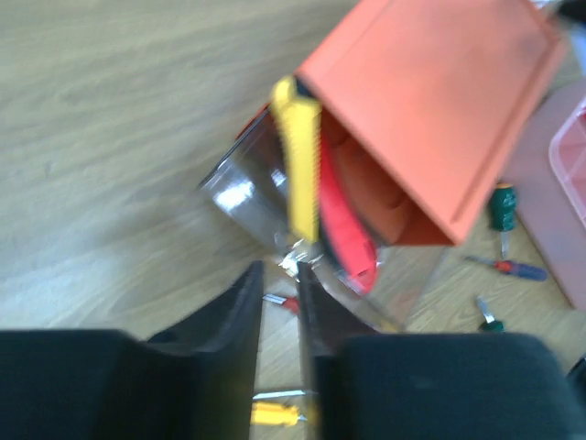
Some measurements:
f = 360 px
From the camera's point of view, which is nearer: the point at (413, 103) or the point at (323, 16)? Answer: point at (413, 103)
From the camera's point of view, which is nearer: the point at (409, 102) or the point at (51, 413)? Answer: point at (51, 413)
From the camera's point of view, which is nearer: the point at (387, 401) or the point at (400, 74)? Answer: point at (387, 401)
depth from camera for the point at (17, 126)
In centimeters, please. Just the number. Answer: 27.0
